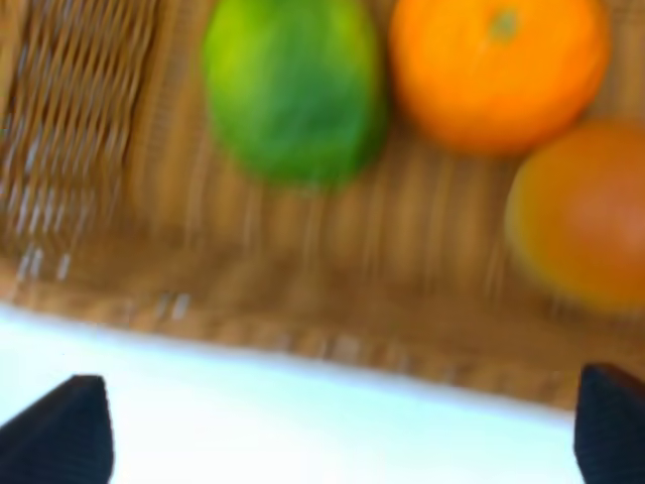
Q1. Which one is deeper in the image, the spot at pixel (607, 379) or the spot at pixel (497, 293)?
A1. The spot at pixel (497, 293).

Q2. Which one is deeper in the image, the spot at pixel (302, 207) or the spot at pixel (564, 163)?
A2. The spot at pixel (302, 207).

Q3. How long would a straight line from the spot at pixel (232, 356) to the spot at pixel (365, 182) be?
A3. 3.8 in.

Q4. Along the viewing direction, how far away is the spot at pixel (429, 408)?
A4. 10.1 in.

Q5. Is the spot at pixel (365, 182) out past 24 in from the camera? True or false?
A5. False.

Q6. How far apart are the spot at pixel (607, 379) and the spot at pixel (564, 163) in real space, point to point?
A6. 5.0 in.

Q7. depth of the spot at pixel (232, 356)
A7. 10.3 in.

